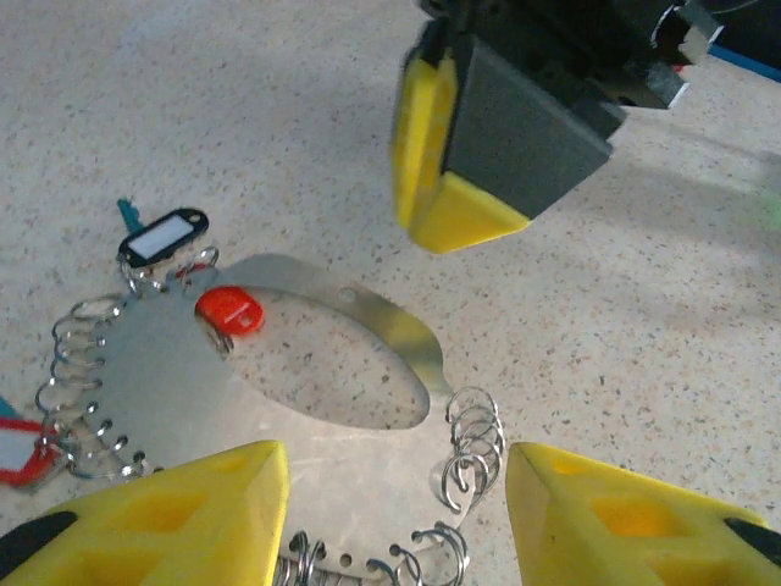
Express the location of the red key relative to the camera as a 3D vector in meters, with the axes being x right, y down, z forward. Answer: -0.073, 0.009, 0.220
